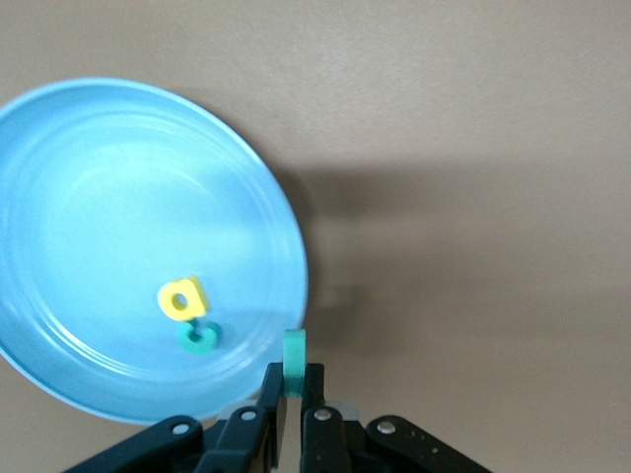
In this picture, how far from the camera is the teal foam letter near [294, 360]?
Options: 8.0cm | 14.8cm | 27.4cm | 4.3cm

14.8cm

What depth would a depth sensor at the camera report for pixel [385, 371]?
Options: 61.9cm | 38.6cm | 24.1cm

24.1cm

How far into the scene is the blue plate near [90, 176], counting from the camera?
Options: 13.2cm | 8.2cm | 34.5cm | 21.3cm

21.3cm

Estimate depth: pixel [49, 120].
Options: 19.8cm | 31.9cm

19.8cm

